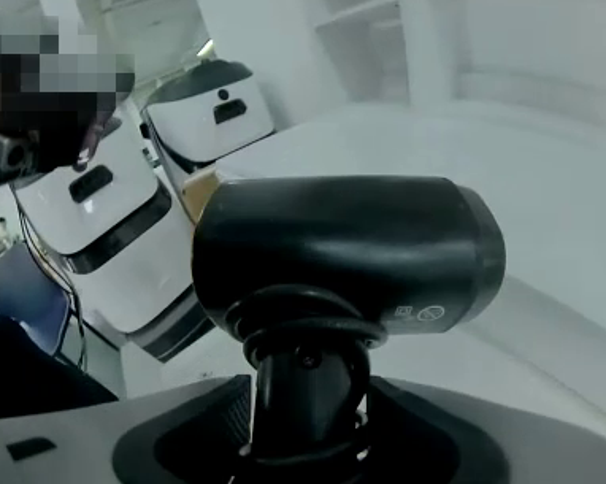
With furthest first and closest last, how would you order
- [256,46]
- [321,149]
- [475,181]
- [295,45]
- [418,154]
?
1. [256,46]
2. [295,45]
3. [321,149]
4. [418,154]
5. [475,181]

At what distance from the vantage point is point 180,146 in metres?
0.964

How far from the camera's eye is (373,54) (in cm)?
65.8

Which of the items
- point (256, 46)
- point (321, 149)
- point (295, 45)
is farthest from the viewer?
point (256, 46)

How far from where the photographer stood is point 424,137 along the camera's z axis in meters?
0.350

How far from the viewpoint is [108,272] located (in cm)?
70.9

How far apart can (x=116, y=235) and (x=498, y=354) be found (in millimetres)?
1014

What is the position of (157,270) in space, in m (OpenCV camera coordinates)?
(-0.550, 0.103, 0.824)

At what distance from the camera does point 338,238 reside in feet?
0.285

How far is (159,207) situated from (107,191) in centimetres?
19.7

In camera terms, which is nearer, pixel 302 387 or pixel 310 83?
pixel 302 387

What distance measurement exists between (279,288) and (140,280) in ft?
3.042

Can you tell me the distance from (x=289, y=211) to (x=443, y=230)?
0.198 ft

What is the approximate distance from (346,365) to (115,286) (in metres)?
0.961

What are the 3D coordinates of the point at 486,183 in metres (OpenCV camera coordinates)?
(0.197, -0.066, 0.218)

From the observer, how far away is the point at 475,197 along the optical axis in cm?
9.5

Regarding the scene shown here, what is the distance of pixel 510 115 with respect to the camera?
381 millimetres

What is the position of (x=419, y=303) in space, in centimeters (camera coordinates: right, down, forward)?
(4.8, 2.5, 9.0)

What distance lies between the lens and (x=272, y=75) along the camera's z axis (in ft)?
3.758

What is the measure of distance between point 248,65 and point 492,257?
163.5cm

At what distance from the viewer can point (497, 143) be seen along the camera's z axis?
0.287m

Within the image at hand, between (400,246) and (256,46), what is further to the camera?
(256,46)
